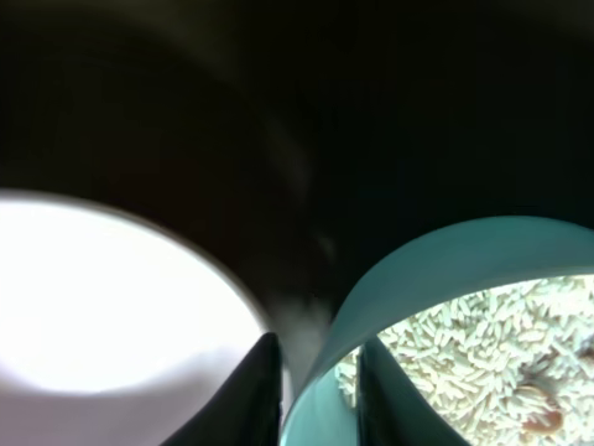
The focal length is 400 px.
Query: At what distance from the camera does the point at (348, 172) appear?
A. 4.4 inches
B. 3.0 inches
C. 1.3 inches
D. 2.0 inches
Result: A
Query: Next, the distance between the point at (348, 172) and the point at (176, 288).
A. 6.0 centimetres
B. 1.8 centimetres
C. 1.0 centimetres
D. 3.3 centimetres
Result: A
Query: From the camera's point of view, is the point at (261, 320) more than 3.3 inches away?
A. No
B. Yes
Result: B
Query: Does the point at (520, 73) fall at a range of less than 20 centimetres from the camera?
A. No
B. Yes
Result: B
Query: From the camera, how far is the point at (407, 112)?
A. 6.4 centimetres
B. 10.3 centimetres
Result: B
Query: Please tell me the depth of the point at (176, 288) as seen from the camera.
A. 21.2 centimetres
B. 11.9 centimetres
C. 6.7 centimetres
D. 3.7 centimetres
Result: B
